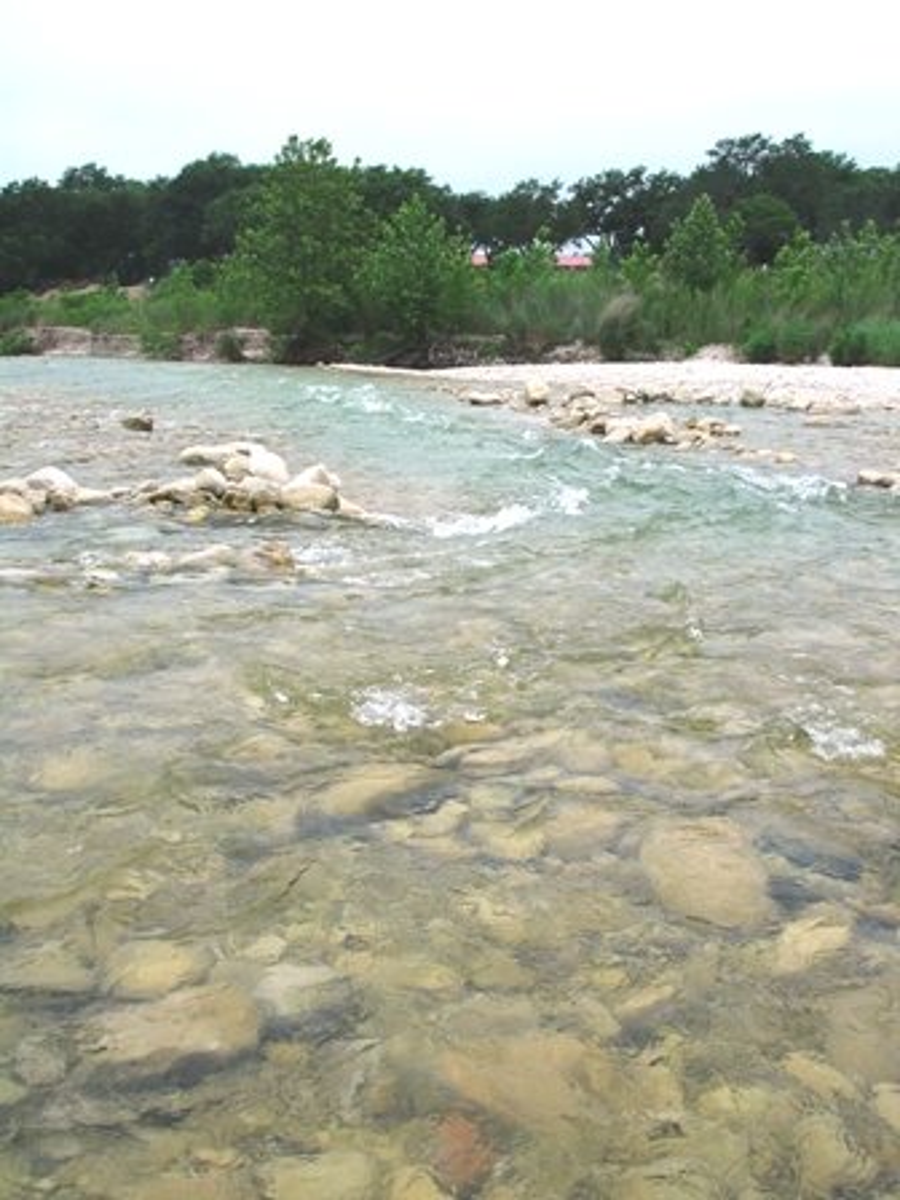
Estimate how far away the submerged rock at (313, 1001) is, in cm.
207.2
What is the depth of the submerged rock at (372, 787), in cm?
297.5
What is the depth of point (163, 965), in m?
2.148
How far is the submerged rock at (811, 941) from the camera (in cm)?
232.4
